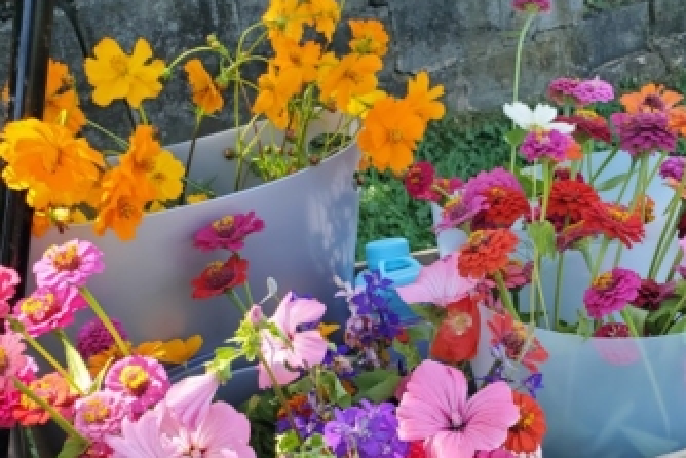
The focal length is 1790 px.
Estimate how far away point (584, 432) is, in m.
1.31
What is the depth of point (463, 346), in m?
1.25
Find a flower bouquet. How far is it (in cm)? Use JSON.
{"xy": [625, 268], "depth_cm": 138.9}
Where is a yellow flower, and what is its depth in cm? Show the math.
Pixel: (124, 72)
Endpoints: (87, 70), (159, 77)
Span in the image = sqrt((159 - 87)**2 + (77 - 70)**2) = 72 px
Real span ~ 5.3 cm
Depth = focal length * real span / span in the image = 1790 * 5.3 / 72 = 131.8 cm
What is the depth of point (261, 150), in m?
1.47
